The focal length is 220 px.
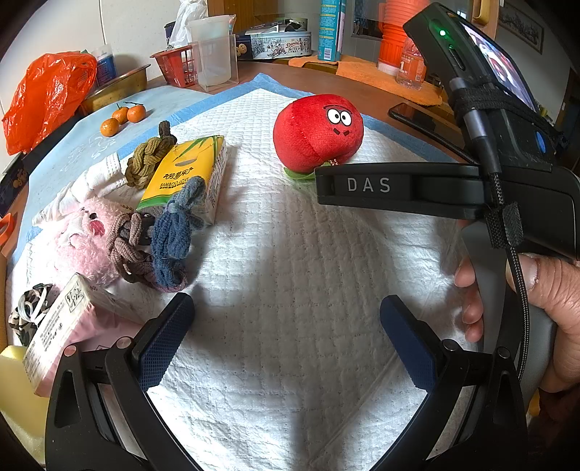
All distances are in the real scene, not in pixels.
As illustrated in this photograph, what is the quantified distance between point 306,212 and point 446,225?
115 millimetres

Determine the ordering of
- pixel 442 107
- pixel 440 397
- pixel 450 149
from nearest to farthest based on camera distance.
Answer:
pixel 440 397, pixel 450 149, pixel 442 107

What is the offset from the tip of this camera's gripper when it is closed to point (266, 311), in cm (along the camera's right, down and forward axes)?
(-1.1, 0.4, -1.9)

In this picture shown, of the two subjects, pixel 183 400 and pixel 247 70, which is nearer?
pixel 183 400

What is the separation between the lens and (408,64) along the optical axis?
315 millimetres

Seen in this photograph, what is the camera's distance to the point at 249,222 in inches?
5.74

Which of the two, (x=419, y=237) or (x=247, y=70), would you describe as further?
(x=247, y=70)

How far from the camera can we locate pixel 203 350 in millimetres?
98

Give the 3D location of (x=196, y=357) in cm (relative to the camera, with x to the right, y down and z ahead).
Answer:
(-4.6, 6.1, 9.5)

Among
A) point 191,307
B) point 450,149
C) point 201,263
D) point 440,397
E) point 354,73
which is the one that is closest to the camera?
point 440,397

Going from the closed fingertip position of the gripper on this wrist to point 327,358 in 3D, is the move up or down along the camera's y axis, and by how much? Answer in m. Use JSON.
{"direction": "down", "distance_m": 0.025}

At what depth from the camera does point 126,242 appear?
9.7 cm

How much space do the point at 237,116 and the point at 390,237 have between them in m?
0.225

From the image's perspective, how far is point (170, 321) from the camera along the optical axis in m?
0.083

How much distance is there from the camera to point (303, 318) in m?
0.109

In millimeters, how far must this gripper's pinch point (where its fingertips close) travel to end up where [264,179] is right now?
90

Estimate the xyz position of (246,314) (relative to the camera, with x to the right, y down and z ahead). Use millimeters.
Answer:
(-21, 40, 110)

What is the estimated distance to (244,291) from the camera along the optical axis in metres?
0.118

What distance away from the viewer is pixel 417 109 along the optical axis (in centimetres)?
27.3

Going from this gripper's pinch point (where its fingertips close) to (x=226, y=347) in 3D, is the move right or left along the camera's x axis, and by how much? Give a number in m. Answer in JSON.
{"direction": "left", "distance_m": 0.030}

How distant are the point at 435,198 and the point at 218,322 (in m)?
0.113

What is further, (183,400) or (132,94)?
(132,94)

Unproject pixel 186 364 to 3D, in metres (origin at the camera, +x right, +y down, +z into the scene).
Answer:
(-0.051, 0.065, 0.092)

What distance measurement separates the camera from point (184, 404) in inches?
3.12

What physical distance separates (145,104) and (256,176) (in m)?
0.374

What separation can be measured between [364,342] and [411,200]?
73 mm

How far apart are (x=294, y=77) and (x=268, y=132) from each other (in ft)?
0.810
